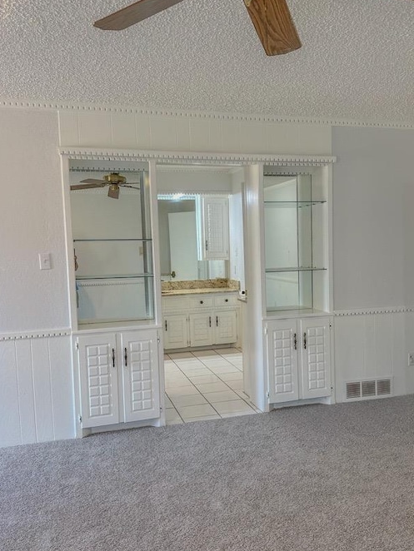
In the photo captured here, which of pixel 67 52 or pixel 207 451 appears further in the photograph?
pixel 207 451

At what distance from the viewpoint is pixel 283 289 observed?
4.32m

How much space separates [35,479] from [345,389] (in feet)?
8.43

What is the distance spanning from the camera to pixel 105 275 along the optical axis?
3901mm

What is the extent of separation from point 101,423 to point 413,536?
2.29m

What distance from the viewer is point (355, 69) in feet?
9.53

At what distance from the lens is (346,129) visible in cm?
412

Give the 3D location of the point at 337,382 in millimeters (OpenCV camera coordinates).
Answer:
(1144, 936, 4174)

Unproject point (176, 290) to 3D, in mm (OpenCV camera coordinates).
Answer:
(-424, 215, 6738)

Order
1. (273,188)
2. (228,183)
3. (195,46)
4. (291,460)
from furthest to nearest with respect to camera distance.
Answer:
(228,183) → (273,188) → (291,460) → (195,46)

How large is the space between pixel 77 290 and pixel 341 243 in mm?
2222

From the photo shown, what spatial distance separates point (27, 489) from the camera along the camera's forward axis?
114 inches

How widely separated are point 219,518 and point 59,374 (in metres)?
1.71

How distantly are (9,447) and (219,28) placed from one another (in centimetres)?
306

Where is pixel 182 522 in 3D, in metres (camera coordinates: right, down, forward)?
(-0.13, 1.26, 2.46)

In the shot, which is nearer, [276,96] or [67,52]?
[67,52]

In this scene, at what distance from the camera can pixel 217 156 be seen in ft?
12.6

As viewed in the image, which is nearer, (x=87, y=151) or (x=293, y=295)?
(x=87, y=151)

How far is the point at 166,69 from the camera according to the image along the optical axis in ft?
9.45

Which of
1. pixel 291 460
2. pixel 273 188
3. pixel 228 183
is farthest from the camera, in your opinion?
pixel 228 183

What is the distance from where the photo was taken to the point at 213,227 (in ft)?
21.9

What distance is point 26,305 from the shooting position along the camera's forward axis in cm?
357

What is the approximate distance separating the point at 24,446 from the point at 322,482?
2114 mm
